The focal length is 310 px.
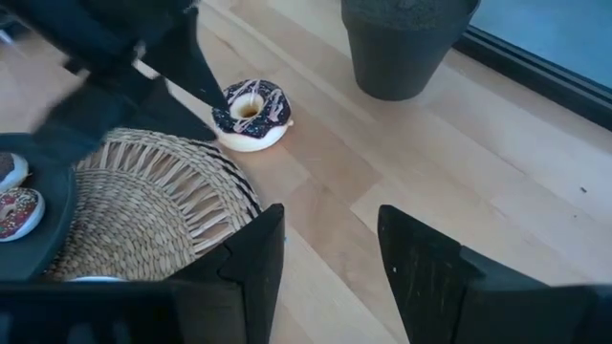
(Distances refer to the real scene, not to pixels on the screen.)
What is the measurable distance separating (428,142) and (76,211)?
0.341 metres

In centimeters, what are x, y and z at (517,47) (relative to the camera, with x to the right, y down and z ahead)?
(23.4, -13.6, 33.9)

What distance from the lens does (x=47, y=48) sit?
0.428 meters

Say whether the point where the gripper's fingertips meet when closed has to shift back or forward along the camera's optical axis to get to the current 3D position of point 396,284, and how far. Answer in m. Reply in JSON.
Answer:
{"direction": "back", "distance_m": 0.018}

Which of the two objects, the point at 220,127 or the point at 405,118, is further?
the point at 405,118

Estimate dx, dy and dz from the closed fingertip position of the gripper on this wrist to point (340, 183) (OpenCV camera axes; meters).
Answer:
(0.022, -0.006, 0.177)

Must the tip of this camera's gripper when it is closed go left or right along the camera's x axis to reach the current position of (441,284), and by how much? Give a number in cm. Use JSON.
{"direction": "right", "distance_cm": 1.9}

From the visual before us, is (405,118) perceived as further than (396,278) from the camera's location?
Yes

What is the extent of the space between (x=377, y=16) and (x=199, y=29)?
26.9 centimetres

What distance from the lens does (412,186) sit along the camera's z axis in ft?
0.916

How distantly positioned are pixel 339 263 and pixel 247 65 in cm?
26.2

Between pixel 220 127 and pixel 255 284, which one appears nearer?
pixel 255 284

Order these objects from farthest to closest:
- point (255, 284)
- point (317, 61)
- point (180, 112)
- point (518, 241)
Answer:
point (317, 61) > point (518, 241) > point (180, 112) > point (255, 284)

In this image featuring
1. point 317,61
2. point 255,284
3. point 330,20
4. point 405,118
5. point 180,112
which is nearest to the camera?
point 255,284

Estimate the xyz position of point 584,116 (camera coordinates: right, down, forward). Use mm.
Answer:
(274, -53, 301)

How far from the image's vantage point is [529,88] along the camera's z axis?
1.067ft

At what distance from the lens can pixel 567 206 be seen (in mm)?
258

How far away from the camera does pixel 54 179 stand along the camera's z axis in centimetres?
29.1

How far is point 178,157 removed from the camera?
0.311 metres

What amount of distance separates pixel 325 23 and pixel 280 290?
0.340 metres

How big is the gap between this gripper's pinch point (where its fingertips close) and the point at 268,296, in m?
0.038

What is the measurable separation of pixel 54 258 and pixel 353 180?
0.882 feet

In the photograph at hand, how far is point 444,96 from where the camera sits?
1.085ft

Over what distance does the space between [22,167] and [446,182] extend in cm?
39.8

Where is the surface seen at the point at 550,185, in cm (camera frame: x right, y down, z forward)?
(21.4, 1.3, 26.9)

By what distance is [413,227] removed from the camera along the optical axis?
0.084m

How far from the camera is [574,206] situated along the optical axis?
0.258 metres
